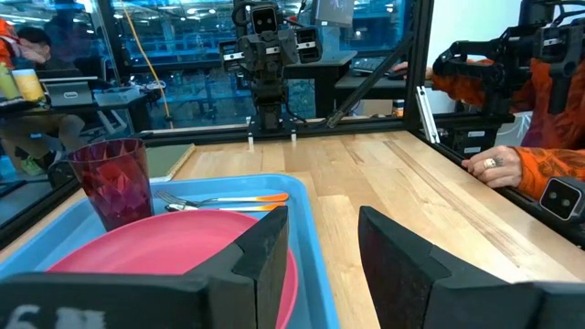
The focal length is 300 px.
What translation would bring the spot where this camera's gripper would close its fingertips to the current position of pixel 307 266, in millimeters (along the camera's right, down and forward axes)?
(3, 87, 207)

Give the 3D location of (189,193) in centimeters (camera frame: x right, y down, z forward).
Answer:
(-17.5, 4.4, 49.0)

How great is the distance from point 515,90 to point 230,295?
91.3cm

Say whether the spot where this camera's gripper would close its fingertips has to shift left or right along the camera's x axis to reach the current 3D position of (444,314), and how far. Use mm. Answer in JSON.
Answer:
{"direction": "right", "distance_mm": 17}

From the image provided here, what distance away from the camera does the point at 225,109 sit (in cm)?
344.0

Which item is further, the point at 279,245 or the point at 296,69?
the point at 296,69

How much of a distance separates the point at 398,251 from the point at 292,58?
0.513m

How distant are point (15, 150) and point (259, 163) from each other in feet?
8.239

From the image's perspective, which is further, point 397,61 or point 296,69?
point 296,69

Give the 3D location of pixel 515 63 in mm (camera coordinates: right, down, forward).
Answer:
(528, -247, 699)

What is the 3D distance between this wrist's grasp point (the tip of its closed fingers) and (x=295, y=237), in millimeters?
284

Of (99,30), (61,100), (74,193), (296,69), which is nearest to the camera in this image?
(74,193)

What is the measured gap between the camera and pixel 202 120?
3408mm

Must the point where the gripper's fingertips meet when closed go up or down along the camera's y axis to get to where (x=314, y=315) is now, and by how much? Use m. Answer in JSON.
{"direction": "down", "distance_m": 0.115}

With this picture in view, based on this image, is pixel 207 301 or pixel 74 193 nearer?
pixel 207 301

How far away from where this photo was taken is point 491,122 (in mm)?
788

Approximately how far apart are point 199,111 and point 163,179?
3.021 m

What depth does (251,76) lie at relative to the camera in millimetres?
668

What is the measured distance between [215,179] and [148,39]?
3243 mm

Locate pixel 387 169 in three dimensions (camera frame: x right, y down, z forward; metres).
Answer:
(0.176, 0.005, 0.566)

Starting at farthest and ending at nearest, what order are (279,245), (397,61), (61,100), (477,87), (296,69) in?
(61,100) → (296,69) → (477,87) → (397,61) → (279,245)

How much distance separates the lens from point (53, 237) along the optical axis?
37.3cm

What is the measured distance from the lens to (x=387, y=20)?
11.501 ft

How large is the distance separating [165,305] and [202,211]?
0.363 metres

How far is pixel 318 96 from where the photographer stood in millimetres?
1236

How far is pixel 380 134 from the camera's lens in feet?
2.491

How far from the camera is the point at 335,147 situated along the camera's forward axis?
2.255ft
